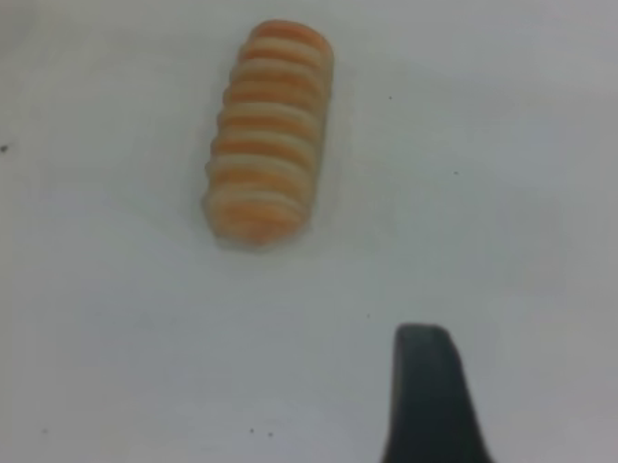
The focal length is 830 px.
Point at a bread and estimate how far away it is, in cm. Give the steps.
Position in the image: (262, 169)
Endpoints: (219, 124), (321, 141)
Apparent size = √((321 - 219)² + (141 - 124)²) = 103 px
Real size ≈ 6.1 cm
Depth = focal length · real size / apparent size = 830 · 6.1 / 103 = 49.2 cm
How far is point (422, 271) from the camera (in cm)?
48.3
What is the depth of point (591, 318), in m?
0.472
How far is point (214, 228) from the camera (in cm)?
48.0
